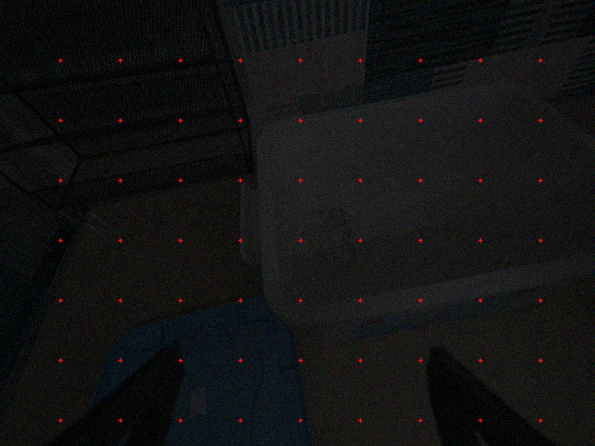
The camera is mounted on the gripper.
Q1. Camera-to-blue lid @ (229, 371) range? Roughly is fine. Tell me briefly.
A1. 316 mm, roughly.

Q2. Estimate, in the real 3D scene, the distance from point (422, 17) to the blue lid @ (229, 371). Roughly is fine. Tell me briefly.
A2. 585 mm or so.

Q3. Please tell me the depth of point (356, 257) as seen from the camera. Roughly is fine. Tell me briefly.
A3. Close to 381 mm.

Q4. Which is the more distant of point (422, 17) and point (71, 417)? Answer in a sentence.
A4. The farther one is point (422, 17).

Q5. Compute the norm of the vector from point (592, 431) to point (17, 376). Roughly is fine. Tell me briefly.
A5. roughly 675 mm

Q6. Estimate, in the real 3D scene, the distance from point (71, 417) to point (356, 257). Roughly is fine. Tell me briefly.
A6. Approximately 404 mm.

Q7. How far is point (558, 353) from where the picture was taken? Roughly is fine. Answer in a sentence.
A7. It's 287 mm away.

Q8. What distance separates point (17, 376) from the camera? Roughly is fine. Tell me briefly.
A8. Looks like 354 mm.

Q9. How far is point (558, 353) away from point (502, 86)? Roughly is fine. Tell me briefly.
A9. roughly 300 mm

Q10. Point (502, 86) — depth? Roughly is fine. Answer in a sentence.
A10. The camera is 303 mm from point (502, 86).

